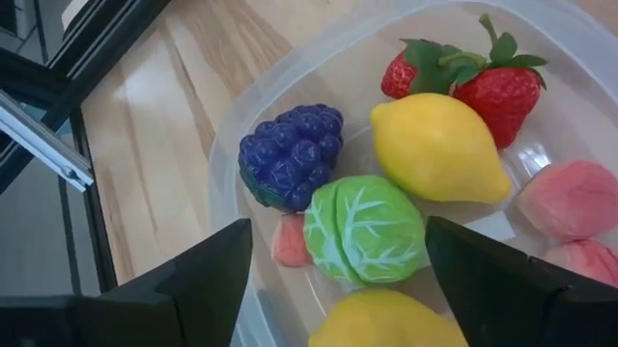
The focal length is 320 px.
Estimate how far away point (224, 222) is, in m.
0.214
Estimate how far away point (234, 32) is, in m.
0.253
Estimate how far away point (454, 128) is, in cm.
11.9
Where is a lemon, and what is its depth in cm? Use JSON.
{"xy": [439, 146], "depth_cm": 11.8}
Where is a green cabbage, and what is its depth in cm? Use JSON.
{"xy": [365, 229], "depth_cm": 11.9}
